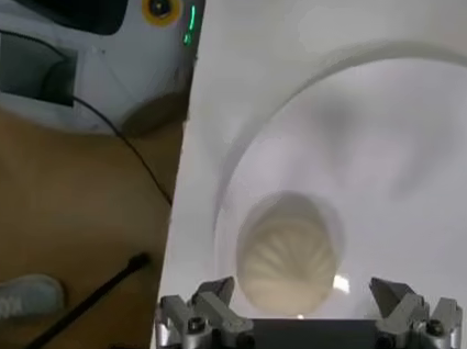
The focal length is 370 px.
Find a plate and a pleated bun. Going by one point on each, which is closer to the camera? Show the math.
Plate: pixel (447, 183), depth ≈ 30.8 cm
Pleated bun: pixel (287, 262), depth ≈ 27.4 cm
Comparison: 27.4 < 30.8
Closer: pleated bun
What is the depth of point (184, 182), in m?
0.309
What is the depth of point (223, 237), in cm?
28.8
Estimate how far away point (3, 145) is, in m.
1.051
